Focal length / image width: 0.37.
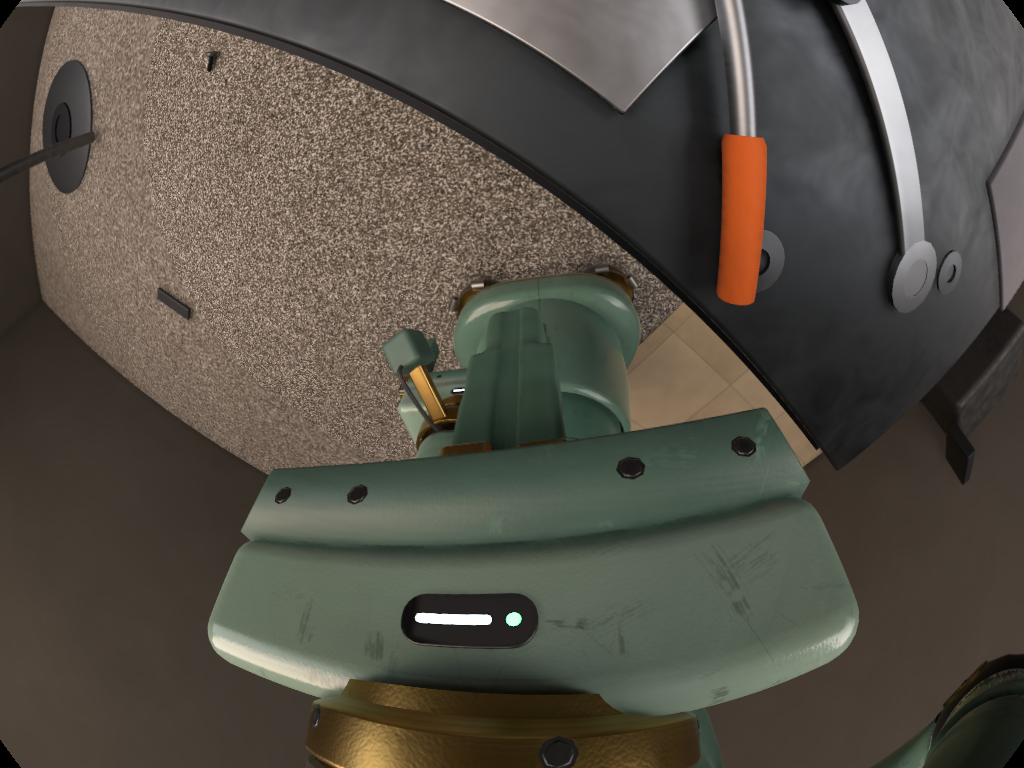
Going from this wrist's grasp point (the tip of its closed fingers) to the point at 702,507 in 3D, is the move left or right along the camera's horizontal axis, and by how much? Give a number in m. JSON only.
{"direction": "right", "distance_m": 0.026}

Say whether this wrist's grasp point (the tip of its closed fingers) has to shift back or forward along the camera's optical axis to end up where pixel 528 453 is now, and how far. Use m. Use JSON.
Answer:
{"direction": "back", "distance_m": 0.085}

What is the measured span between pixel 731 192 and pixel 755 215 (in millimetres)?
18

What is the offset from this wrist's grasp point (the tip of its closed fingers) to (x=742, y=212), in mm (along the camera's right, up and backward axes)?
(122, 71, -10)

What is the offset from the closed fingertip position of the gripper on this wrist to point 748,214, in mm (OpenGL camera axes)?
(125, 70, -9)

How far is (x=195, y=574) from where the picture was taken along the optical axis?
122.8 centimetres

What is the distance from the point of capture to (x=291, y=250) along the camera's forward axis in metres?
1.018

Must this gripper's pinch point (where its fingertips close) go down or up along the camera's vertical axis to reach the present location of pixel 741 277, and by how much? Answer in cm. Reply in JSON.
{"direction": "up", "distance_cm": 4.0}

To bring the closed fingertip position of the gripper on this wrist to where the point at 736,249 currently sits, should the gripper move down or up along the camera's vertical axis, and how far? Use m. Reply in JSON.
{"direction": "up", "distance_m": 0.054}

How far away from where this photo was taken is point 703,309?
0.232 metres

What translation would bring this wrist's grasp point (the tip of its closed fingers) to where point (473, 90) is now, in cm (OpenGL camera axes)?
(-2.3, 13.5, -0.6)

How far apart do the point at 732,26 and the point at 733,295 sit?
0.511 ft

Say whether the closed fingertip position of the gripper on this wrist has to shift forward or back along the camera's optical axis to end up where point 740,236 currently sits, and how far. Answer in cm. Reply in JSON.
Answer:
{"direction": "forward", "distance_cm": 1.9}

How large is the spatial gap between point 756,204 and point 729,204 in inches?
0.62

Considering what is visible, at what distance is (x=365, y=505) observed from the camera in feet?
0.209

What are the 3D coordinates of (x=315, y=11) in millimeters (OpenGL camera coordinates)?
(-114, 215, -118)

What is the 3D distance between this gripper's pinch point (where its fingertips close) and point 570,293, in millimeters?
693

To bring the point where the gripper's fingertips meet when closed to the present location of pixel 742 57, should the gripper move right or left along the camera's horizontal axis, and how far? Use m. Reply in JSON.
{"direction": "right", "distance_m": 0.111}

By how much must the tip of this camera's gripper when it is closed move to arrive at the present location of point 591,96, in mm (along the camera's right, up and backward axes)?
(40, 131, -5)

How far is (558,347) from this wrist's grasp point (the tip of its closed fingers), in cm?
53.9
